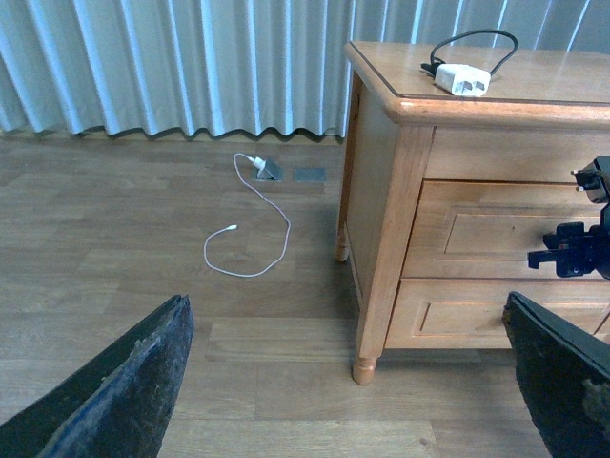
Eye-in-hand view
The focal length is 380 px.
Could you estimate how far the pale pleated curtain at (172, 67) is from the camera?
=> Estimated at 152 cm.
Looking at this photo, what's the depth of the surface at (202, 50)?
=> It's roughly 149 cm from the lens.
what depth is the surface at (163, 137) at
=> 172 cm.
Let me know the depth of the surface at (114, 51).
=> It's 148 cm away.
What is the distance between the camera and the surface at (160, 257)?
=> It's about 100 cm away.
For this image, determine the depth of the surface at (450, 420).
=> About 64 cm.
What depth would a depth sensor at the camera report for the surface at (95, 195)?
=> I'd estimate 127 cm.
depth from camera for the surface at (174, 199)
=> Roughly 125 cm.
